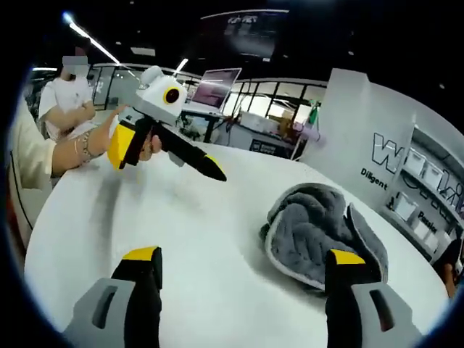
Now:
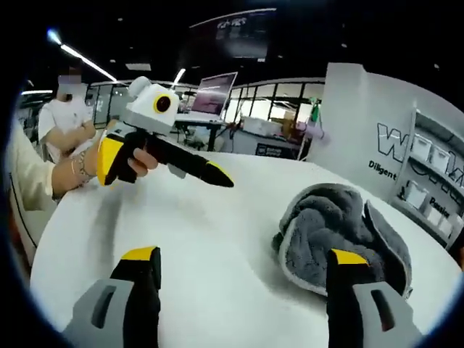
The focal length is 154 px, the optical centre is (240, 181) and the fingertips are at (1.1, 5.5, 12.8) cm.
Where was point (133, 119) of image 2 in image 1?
[143, 106]
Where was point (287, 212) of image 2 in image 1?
[275, 205]
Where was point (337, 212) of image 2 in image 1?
[320, 209]
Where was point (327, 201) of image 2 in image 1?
[312, 199]
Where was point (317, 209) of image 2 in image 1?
[303, 205]
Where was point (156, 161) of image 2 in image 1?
[159, 148]
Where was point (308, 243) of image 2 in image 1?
[292, 234]
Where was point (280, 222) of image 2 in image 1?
[268, 214]
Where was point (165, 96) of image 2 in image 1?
[175, 88]
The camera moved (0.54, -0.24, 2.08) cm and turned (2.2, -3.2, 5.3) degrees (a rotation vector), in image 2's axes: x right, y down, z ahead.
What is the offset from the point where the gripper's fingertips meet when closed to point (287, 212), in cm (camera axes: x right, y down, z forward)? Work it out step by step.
Same point in image 1: (275, 205)
Lens distortion: small
With the camera's turn undone = (275, 205) rotated by (-2.2, 3.2, -5.3) degrees = (287, 208)
Disparity in y = 208 − 212 = -4 px, too small to triangulate
Depth by eye ≈ 18.5 cm
Right of the camera ≈ 6.0 cm
Down from the camera ≈ 3.9 cm
Offset = (right, down, depth) − fingertips = (6.0, 3.9, 18.5) − (1.1, 5.5, 12.8) = (4.9, -1.6, 5.7) cm
Between the fingers? no
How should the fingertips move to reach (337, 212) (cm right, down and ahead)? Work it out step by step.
Same point in image 1: (320, 209)
Lens distortion: too large to triangulate
Depth by eye ≈ 15.1 cm
Right of the camera ≈ 11.3 cm
Down from the camera ≈ 3.5 cm
Offset = (right, down, depth) − fingertips = (11.3, 3.5, 15.1) − (1.1, 5.5, 12.8) = (10.2, -2.0, 2.3) cm
Between the fingers? no
